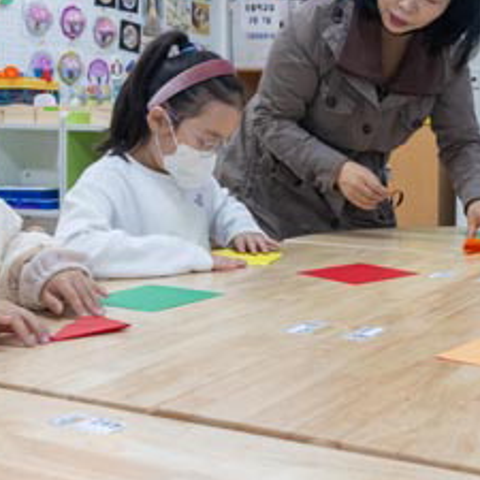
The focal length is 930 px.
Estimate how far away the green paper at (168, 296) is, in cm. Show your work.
Edge pixels: (107, 296), (216, 296)
Real size ≈ 16.1 cm
Size in pixels = 216 - 107 = 109 px
Distance = focal length * real size / size in pixels = 930 * 16.1 / 109 = 137.4 cm
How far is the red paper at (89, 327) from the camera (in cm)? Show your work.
Edge pixels: (48, 337), (128, 324)
Real size ≈ 10.1 cm
Size in pixels = sqrt((128 - 48)^2 + (337 - 324)^2) = 81 px
Distance = focal length * real size / size in pixels = 930 * 10.1 / 81 = 116.0 cm
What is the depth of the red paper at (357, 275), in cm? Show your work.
Edge pixels: (302, 274), (414, 274)
Real size ≈ 19.8 cm
Size in pixels = 414 - 302 = 112 px
Distance = focal length * real size / size in pixels = 930 * 19.8 / 112 = 164.4 cm
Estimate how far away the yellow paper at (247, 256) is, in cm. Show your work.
Edge pixels: (213, 254), (281, 257)
Real size ≈ 13.3 cm
Size in pixels = sqrt((281 - 213)^2 + (257 - 254)^2) = 68 px
Distance = focal length * real size / size in pixels = 930 * 13.3 / 68 = 181.9 cm
